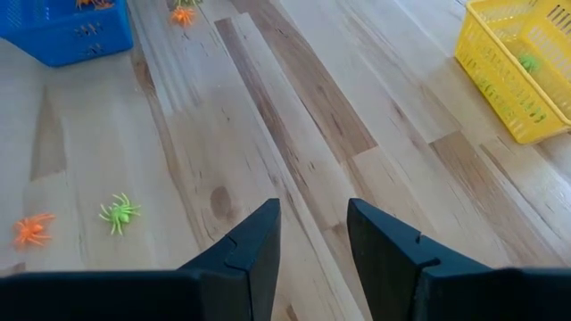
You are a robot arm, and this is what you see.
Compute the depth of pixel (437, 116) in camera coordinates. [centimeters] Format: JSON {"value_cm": 29.0}
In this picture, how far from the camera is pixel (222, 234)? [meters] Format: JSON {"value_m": 0.236}
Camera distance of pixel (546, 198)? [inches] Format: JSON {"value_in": 9.9}
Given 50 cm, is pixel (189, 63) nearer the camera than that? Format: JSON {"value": true}
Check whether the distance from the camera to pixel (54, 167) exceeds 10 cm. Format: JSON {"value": true}
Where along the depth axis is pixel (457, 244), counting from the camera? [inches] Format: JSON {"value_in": 9.2}
